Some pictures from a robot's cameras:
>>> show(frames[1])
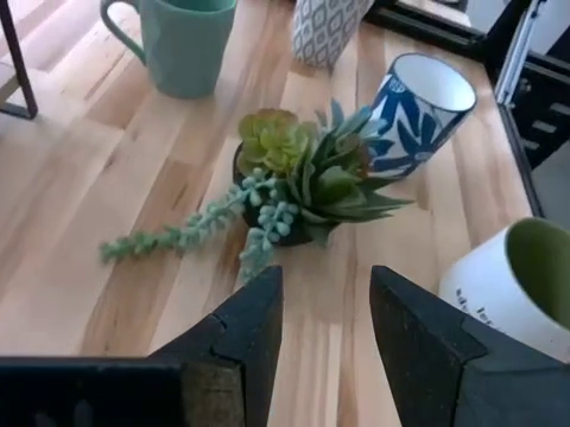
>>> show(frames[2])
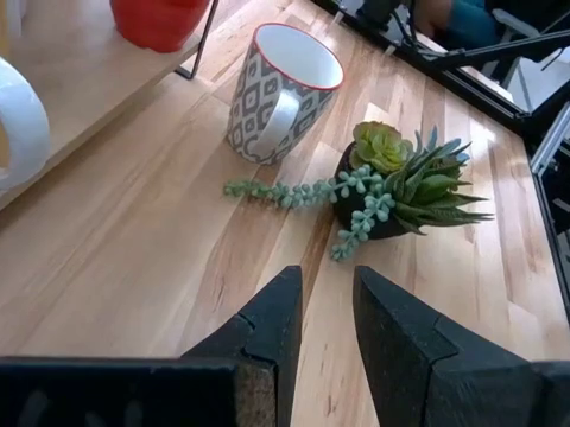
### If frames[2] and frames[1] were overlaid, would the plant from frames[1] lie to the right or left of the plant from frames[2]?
left

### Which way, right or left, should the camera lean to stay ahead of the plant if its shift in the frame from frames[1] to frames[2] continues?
right

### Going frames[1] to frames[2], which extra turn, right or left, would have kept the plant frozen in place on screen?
right

